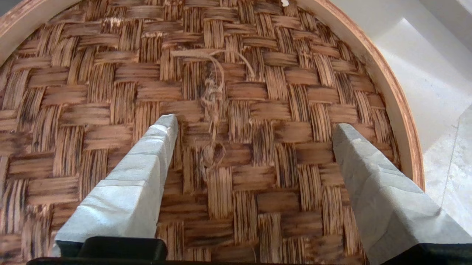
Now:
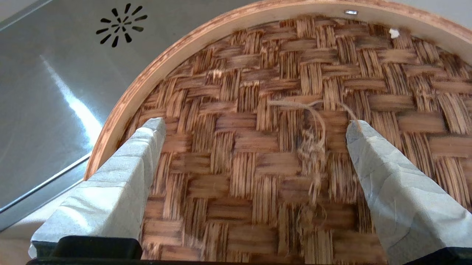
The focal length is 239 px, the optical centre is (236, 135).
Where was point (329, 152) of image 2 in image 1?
[229, 99]
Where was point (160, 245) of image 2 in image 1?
[51, 205]
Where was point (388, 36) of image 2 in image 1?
[280, 5]
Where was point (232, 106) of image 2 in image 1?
[134, 56]
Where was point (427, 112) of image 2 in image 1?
[306, 68]
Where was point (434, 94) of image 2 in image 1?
[312, 54]
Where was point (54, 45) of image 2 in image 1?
out of view
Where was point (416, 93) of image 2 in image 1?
[299, 53]
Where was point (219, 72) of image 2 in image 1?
[118, 20]
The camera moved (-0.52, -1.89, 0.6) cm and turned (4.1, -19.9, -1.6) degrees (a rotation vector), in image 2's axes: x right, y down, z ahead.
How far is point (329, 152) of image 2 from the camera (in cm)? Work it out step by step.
In image 1: (229, 99)
Lens distortion: small
Without the rotation = (229, 99) rotated by (-4.1, 19.9, 1.6) degrees = (315, 116)
Parallax in y = 116 - 152 = -36 px
Pixels from centre = 116 - 135 = -19 px
Depth = (focal length * move down - pixels from centre * move ahead) / parallax = (239 * (-1.89) - (-19) * 0.6) / (-36) = (-451.71 - (-11.4)) / (-36) = -440.31 / (-36) = 12.2 cm
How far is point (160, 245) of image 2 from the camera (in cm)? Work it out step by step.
In image 1: (51, 205)
Lens distortion: small
Without the rotation = (51, 205) rotated by (-4.1, 19.9, 1.6) degrees = (155, 207)
Parallax in y = 207 - 245 = -38 px
Pixels from centre = 207 - 135 = 72 px
Depth = (focal length * move down - pixels from centre * move ahead) / parallax = (239 * (-1.89) - 72 * 0.6) / (-38) = (-451.71 - 43.2) / (-38) = -494.91 / (-38) = 13.0 cm
